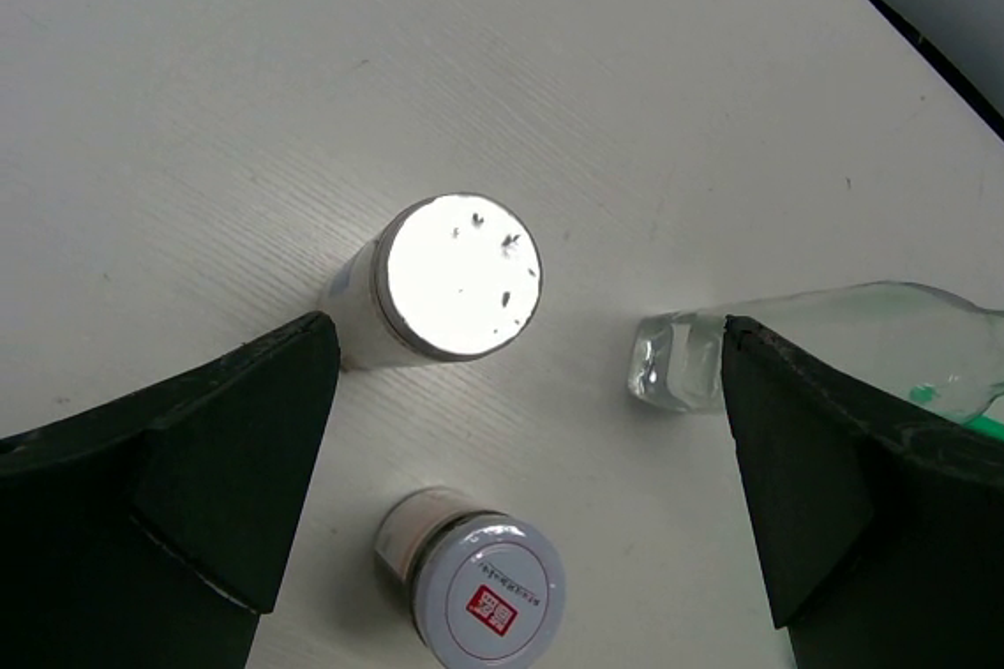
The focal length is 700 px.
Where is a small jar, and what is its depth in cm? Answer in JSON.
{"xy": [480, 572], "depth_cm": 27.3}
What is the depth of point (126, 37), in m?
0.34
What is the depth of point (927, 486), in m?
0.07
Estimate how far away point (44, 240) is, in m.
0.31
